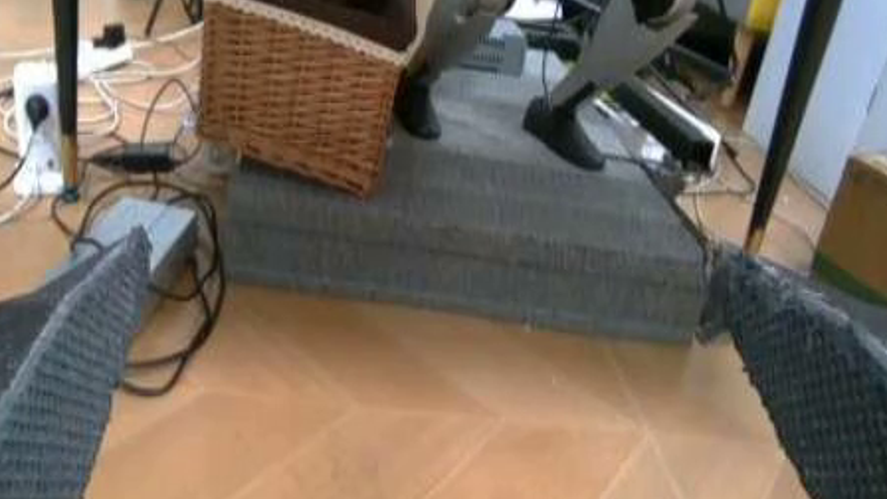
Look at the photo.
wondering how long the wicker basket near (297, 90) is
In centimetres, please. Estimated 28.6cm.
